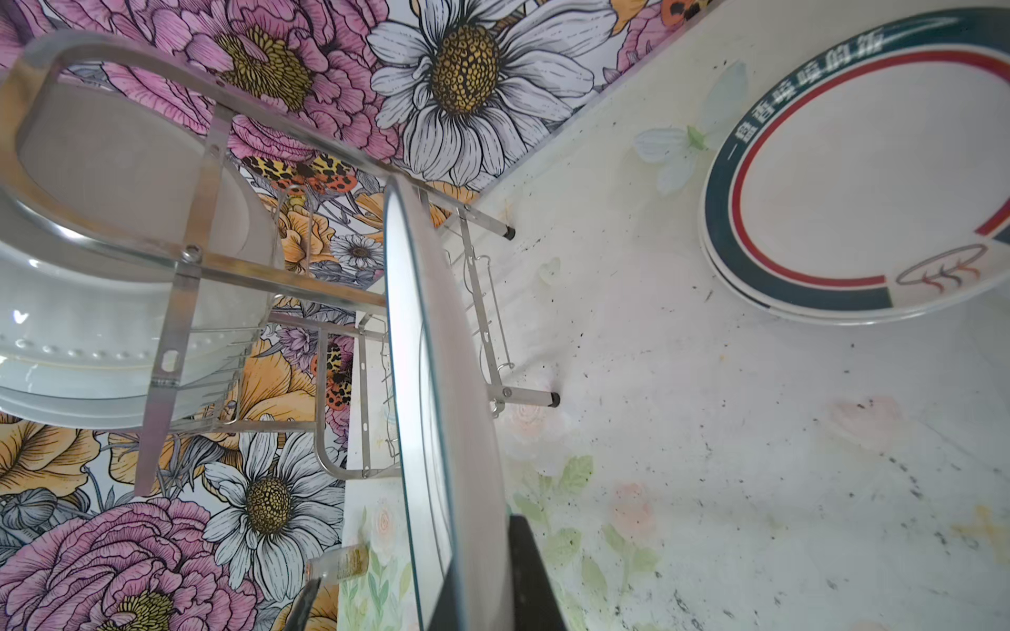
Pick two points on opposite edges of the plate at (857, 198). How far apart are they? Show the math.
Real span ≈ 18.2 cm
Edge pixels: (855, 37), (855, 319)
Apparent span = 319 − 37 = 282 px
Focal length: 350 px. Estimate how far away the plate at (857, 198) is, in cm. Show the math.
Depth = focal length × real span ÷ apparent span = 350 × 18.2 ÷ 282 = 22.6 cm
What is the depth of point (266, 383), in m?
0.770
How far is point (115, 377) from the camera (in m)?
0.212
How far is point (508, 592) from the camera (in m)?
0.067
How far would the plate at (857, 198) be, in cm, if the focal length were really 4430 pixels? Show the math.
Depth = focal length × real span ÷ apparent span = 4430 × 18.2 ÷ 282 = 285.9 cm
